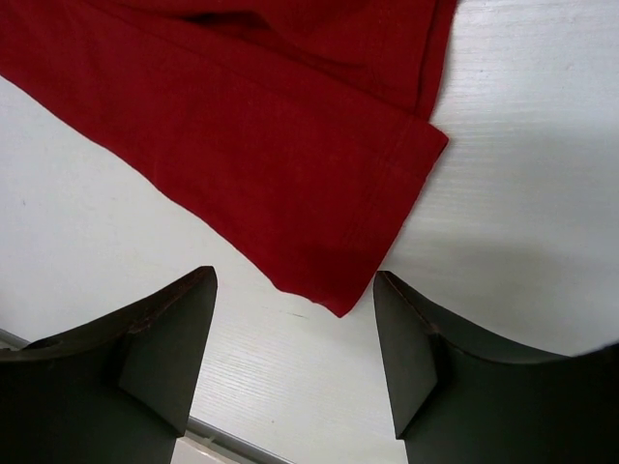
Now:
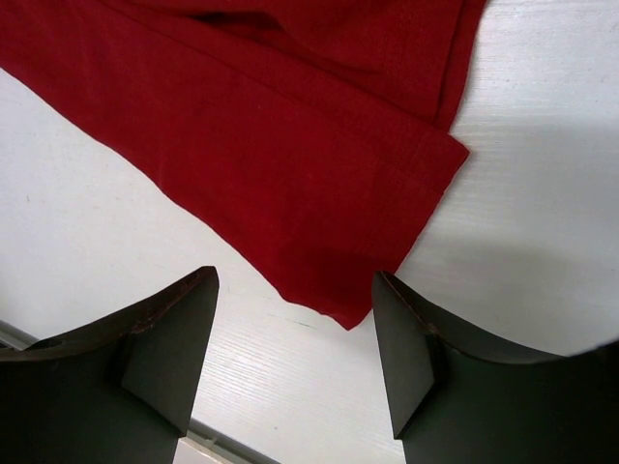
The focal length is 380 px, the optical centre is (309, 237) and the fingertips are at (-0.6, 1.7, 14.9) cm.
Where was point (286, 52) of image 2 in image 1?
[274, 50]
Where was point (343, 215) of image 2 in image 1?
[332, 204]
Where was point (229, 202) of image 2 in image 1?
[223, 196]
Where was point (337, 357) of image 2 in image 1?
[329, 345]
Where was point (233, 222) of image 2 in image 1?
[227, 216]
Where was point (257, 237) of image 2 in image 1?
[250, 229]
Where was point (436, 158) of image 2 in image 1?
[417, 146]
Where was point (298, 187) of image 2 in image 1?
[288, 179]
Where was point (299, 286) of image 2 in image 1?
[292, 276]
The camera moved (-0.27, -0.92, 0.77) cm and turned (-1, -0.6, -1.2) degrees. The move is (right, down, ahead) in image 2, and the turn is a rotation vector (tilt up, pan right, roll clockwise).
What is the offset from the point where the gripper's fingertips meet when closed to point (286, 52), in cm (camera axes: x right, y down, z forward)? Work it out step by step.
Same point in image 1: (274, 50)
Lens distortion: small
Corrected for the turn = (274, 50) rotated by (1, 0.6, 1.2) degrees = (282, 41)
Disparity in y = 41 - 52 = -11 px
Pixels from centre = 41 - 237 = -196 px
Depth = (focal length * move down - pixels from centre * move ahead) / disparity = (380 * (-0.92) - (-196) * 0.77) / (-11) = (-349.6 - (-150.92)) / (-11) = -198.68 / (-11) = 18.1 cm
Right of the camera = (x - centre x) * depth / focal length = (286 - 309) * 18.1 / 380 = -1.1 cm
Down from the camera = (y - centre y) * depth / focal length = (52 - 237) * 18.1 / 380 = -8.8 cm
Offset = (right, down, depth) - fingertips = (-1.1, -8.8, 18.1) - (-0.6, 1.7, 14.9) = (-0.5, -10.5, 3.2) cm
Would closing now pinch that exact spot? no
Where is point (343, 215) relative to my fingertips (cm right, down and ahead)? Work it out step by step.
Same point in image 1: (332, 204)
Lens distortion: small
Corrected for the turn = (332, 204) rotated by (1, 0.6, 1.2) degrees = (337, 198)
Disparity in y = 198 - 215 = -17 px
Pixels from centre = 198 - 237 = -39 px
Depth = (focal length * move down - pixels from centre * move ahead) / disparity = (380 * (-0.92) - (-39) * 0.77) / (-17) = (-349.6 - (-30.03)) / (-17) = -319.57 / (-17) = 18.8 cm
Right of the camera = (x - centre x) * depth / focal length = (343 - 309) * 18.8 / 380 = 1.7 cm
Down from the camera = (y - centre y) * depth / focal length = (215 - 237) * 18.8 / 380 = -1.1 cm
Offset = (right, down, depth) - fingertips = (1.7, -1.1, 18.8) - (-0.6, 1.7, 14.9) = (2.3, -2.8, 3.9) cm
Would closing now pinch that exact spot? no
